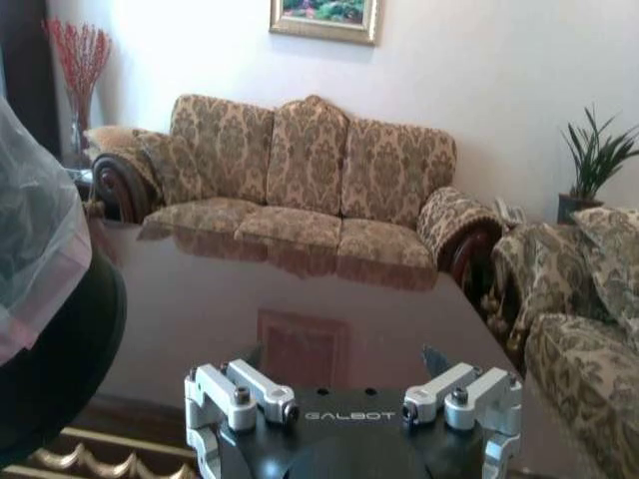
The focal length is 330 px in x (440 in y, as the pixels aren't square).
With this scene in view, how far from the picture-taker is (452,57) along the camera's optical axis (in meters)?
2.366

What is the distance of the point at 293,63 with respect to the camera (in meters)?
2.484

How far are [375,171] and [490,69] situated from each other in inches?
41.33

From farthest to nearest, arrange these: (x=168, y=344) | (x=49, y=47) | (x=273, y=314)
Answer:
(x=49, y=47) → (x=273, y=314) → (x=168, y=344)

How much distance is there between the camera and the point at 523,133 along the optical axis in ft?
7.899

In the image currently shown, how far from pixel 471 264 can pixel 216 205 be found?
1.511 meters

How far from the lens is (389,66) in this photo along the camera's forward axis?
242.1 centimetres

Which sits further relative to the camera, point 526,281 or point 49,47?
point 49,47

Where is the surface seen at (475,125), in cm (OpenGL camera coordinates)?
(115.8, 66.6, -243.2)

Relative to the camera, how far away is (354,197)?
224.7 cm

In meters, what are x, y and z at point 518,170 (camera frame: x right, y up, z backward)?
(1.497, 0.417, -2.453)

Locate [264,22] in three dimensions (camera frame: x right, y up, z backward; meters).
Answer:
(-0.437, 1.251, -2.446)

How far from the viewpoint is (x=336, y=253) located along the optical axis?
67.37 inches

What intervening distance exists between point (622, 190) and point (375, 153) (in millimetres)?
1925

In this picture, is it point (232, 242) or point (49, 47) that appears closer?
point (232, 242)

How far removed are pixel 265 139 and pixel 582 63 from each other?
2.296 metres

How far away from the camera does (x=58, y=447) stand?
66.7 centimetres

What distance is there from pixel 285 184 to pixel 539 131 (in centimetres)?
190.6

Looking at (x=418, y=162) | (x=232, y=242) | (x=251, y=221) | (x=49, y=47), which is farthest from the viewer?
(x=49, y=47)

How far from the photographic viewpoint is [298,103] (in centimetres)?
234.1

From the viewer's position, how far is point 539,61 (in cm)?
231.5

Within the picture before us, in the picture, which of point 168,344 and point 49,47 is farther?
point 49,47

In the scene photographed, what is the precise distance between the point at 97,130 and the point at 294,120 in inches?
55.01
